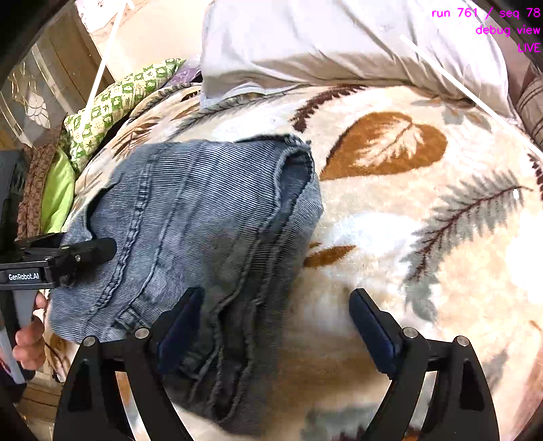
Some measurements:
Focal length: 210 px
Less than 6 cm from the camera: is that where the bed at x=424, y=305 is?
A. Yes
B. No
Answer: B
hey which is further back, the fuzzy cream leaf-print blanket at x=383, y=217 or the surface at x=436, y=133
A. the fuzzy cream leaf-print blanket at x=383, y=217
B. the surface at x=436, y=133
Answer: B
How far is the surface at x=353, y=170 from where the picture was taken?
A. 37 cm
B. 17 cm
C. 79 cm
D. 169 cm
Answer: B
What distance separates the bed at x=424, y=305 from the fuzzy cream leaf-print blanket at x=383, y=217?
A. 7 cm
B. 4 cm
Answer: A
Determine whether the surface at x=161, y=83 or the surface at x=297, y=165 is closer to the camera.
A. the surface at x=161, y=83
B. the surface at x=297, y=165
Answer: B
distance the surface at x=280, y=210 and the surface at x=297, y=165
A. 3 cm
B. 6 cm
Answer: A
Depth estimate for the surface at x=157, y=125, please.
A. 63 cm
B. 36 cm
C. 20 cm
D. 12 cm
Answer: B
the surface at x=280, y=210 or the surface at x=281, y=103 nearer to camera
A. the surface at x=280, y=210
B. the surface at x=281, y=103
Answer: A
